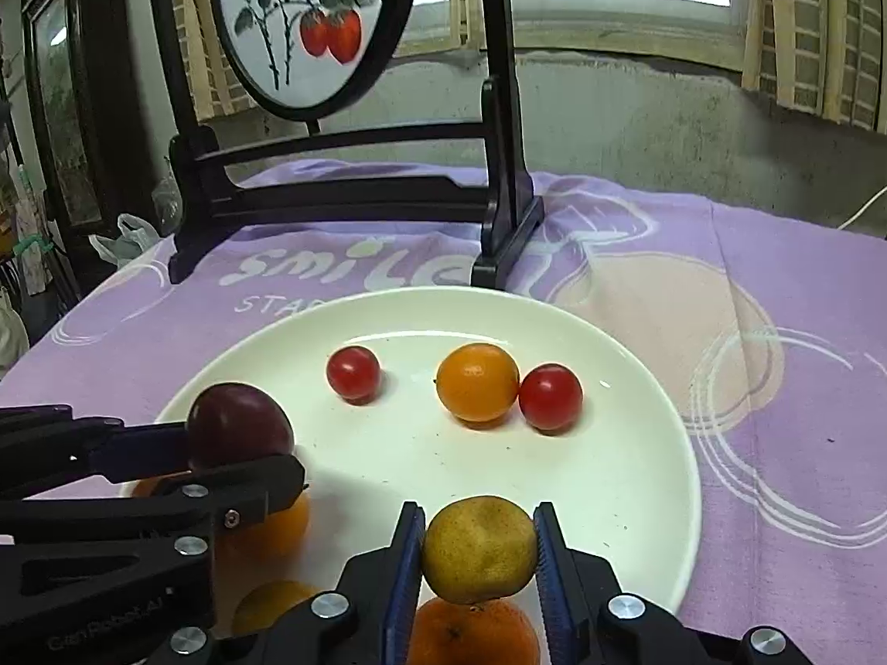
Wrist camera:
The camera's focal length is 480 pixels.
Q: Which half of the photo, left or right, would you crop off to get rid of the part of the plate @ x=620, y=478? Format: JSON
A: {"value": "right"}
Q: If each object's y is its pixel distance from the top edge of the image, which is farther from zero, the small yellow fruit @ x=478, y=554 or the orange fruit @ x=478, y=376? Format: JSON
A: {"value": "the small yellow fruit"}
